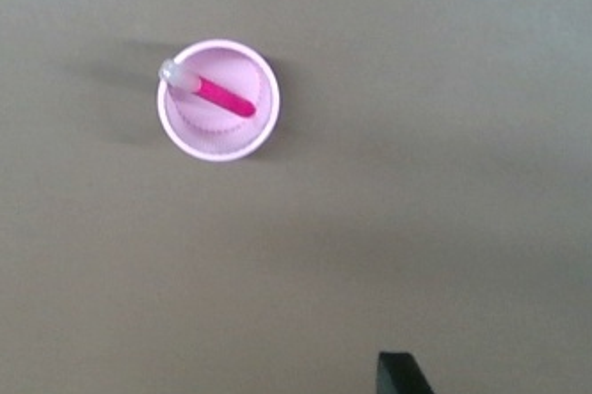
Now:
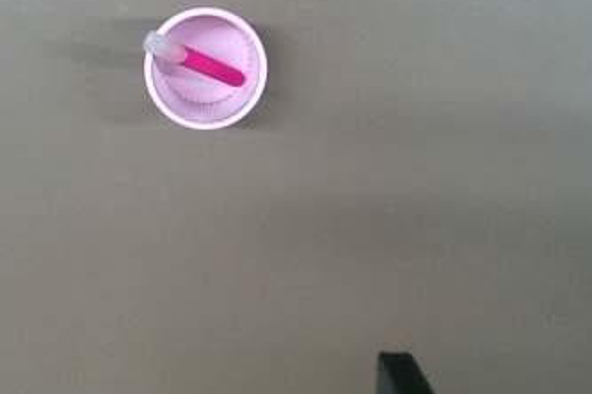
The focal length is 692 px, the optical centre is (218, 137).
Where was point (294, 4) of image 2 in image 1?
[309, 41]
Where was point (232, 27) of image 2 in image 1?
[247, 60]
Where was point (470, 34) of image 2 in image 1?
[480, 84]
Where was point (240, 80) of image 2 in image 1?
[251, 112]
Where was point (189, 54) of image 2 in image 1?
[203, 84]
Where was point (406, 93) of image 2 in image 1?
[413, 137]
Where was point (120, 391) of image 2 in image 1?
out of view
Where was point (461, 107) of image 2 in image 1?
[466, 155]
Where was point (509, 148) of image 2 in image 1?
[510, 199]
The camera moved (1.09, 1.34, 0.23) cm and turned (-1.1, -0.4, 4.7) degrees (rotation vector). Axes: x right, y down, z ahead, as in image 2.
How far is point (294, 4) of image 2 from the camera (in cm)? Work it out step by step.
Match in image 1: (309, 41)
Lens distortion: small
With the camera's turn undone = (309, 41) rotated by (1.1, 0.4, -4.7) degrees = (305, 20)
Disparity in y = 20 - 4 = 16 px
Pixels from centre = 20 - 137 = -117 px
Depth = (focal length * move down - pixels from centre * move ahead) / disparity = (692 * 1.34 - (-117) * 0.23) / 16 = (927.28 - (-26.91)) / 16 = 954.19 / 16 = 59.6 cm
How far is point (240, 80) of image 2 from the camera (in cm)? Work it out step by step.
Match in image 1: (251, 112)
Lens distortion: small
With the camera's turn undone = (251, 112) rotated by (1.1, 0.4, -4.7) degrees = (253, 96)
Disparity in y = 96 - 80 = 16 px
Pixels from centre = 96 - 137 = -41 px
Depth = (focal length * move down - pixels from centre * move ahead) / disparity = (692 * 1.34 - (-41) * 0.23) / 16 = (927.28 - (-9.43)) / 16 = 936.71 / 16 = 58.5 cm
